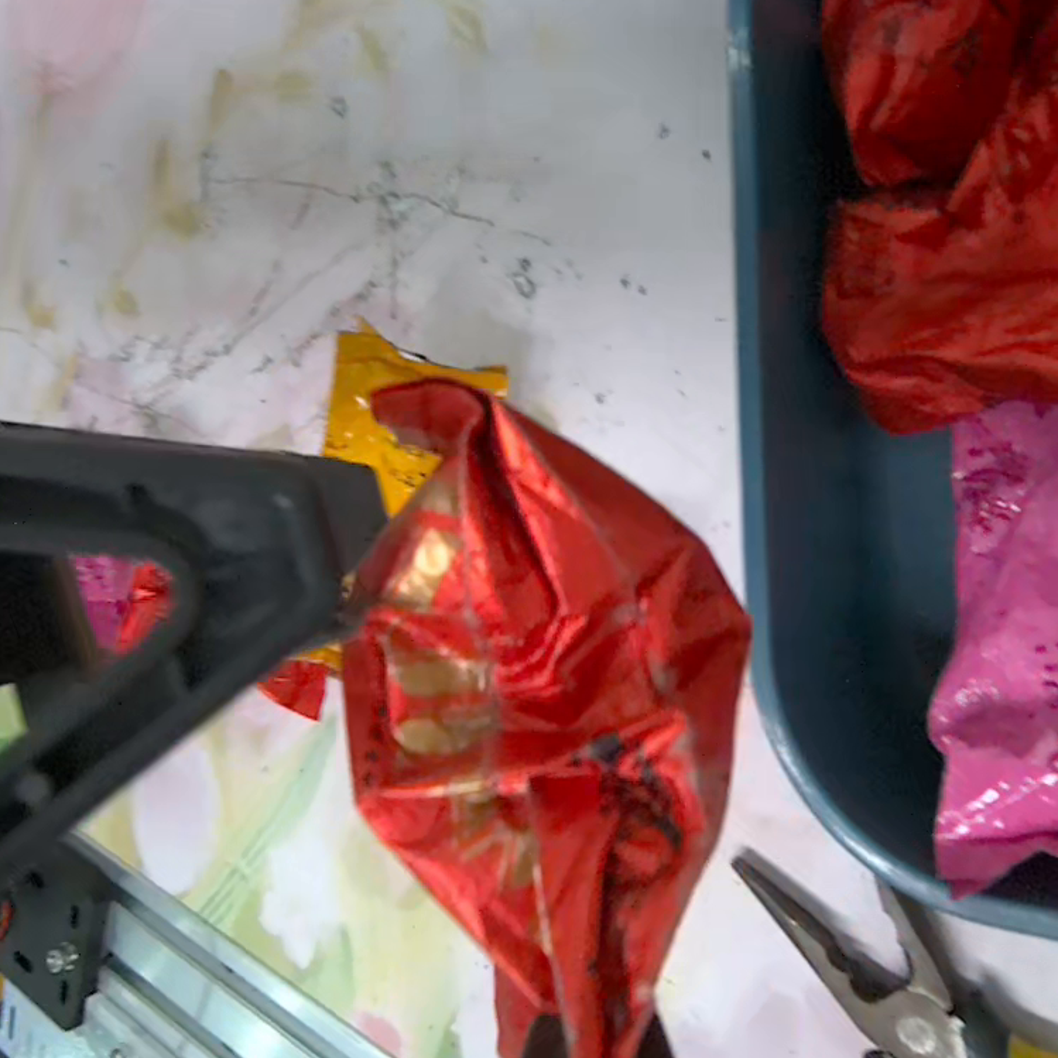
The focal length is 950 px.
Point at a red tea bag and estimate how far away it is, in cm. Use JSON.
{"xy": [544, 661], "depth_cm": 9.2}
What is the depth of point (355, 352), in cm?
29.6
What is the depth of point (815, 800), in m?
0.199
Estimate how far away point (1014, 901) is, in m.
0.180
